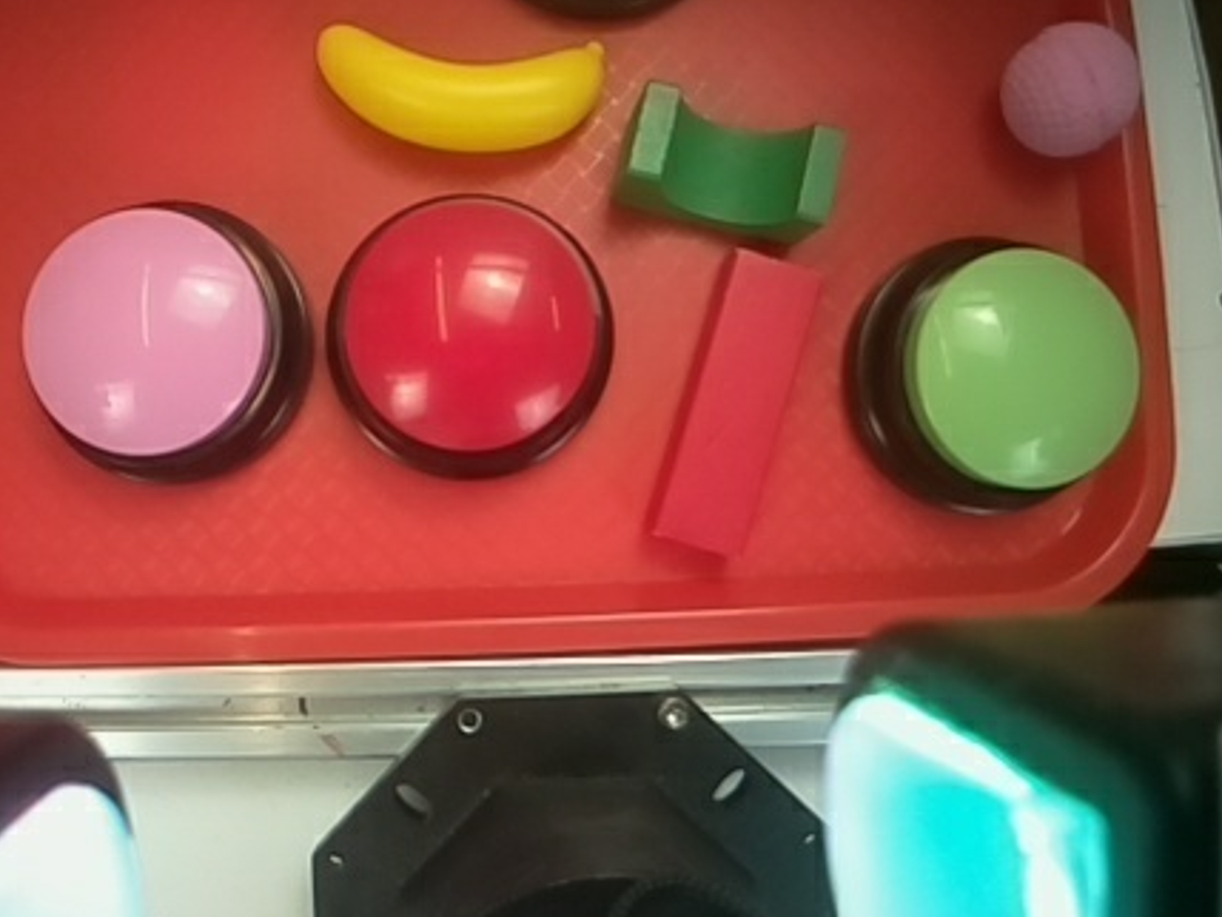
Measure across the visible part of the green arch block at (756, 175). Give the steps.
Physical span ≈ 6.4 cm
Endpoints: (630, 142), (836, 197)
Apparent span = sqrt((836 - 630)^2 + (197 - 142)^2) = 213 px
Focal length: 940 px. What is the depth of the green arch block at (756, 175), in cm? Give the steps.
Distance from the camera = focal length * physical span / apparent span = 940 * 6.4 / 213 = 28.2 cm
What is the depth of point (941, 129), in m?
0.305
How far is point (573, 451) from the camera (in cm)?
30.1
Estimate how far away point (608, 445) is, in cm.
30.1
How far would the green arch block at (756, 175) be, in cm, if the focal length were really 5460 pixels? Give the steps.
Distance from the camera = focal length * physical span / apparent span = 5460 * 6.4 / 213 = 164.1 cm
